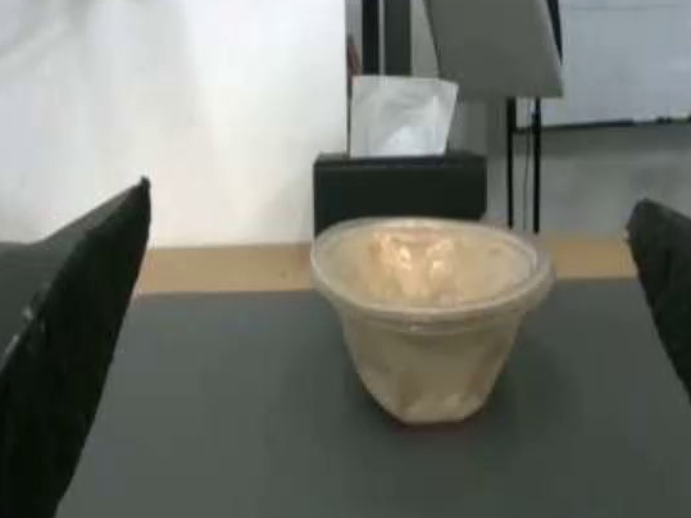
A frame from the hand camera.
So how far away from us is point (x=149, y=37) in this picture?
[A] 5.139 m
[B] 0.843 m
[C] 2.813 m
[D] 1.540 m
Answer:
[B]
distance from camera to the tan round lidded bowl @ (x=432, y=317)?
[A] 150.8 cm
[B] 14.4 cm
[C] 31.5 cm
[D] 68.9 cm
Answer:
[C]
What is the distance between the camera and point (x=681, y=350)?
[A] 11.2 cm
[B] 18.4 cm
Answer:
[A]
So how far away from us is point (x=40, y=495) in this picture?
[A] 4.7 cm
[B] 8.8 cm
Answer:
[B]
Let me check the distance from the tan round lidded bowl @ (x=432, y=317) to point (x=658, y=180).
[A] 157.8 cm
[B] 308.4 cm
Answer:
[B]
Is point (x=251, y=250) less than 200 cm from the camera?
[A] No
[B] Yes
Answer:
[B]
